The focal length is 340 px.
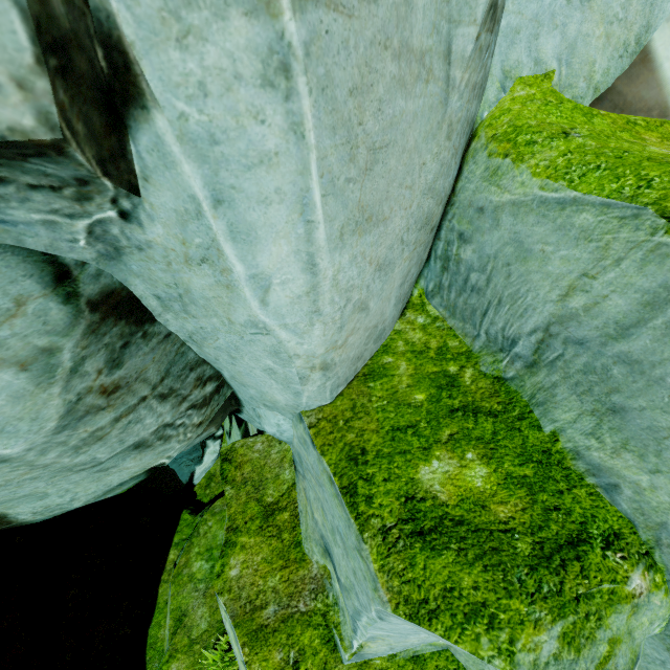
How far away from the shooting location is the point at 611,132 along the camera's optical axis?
1.34 meters

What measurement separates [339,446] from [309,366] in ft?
1.34

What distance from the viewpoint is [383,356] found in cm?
173

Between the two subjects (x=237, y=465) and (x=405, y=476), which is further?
(x=237, y=465)

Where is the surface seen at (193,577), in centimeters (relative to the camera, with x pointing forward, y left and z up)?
(670, 284, -484)

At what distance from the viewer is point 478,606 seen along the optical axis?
103 cm

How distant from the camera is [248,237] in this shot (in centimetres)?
90

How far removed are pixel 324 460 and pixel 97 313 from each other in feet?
3.25

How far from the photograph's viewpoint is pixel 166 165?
2.57 ft

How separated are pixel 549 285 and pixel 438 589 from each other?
1117 millimetres

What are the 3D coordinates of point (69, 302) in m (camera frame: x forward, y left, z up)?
(0.94, 0.74, 0.09)

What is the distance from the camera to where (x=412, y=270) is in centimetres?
162

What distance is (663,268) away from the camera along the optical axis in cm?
96

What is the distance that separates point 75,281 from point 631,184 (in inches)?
66.3

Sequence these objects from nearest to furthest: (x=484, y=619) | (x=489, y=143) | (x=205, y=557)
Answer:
1. (x=484, y=619)
2. (x=489, y=143)
3. (x=205, y=557)

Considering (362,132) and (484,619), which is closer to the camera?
(362,132)

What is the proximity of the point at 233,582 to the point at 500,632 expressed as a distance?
1.72m

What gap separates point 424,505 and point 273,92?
1330mm

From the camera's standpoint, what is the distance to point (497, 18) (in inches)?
47.2

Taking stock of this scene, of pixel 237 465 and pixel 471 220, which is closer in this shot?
pixel 471 220

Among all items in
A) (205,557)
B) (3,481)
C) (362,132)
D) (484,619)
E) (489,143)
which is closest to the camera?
(362,132)

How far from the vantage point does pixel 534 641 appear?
0.99 m

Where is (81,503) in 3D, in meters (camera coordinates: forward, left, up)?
(1.51, 1.14, -0.76)
